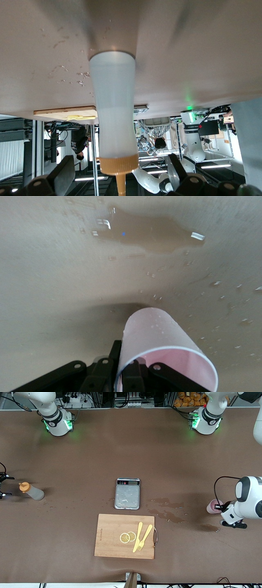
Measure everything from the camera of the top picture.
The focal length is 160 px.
the bottle at x=114, y=110 approach-axis distance ahead of gripper: 5 centimeters
pre-approach fingertip alignment for the bottle at x=114, y=110: 1 centimeter to the left / 4 centimeters up
